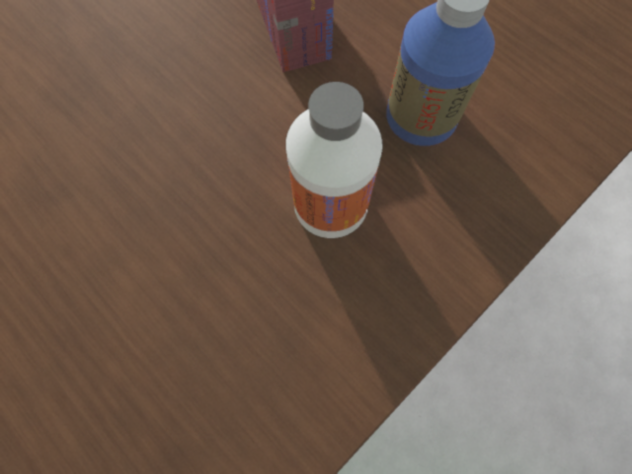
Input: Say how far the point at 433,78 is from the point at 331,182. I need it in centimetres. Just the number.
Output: 11.0
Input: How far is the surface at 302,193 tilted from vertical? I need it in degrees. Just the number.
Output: 0
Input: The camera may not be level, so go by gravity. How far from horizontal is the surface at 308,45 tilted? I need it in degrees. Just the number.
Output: 90
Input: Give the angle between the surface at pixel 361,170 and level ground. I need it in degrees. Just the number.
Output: 58
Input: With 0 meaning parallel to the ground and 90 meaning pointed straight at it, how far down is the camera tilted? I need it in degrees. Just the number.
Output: 71
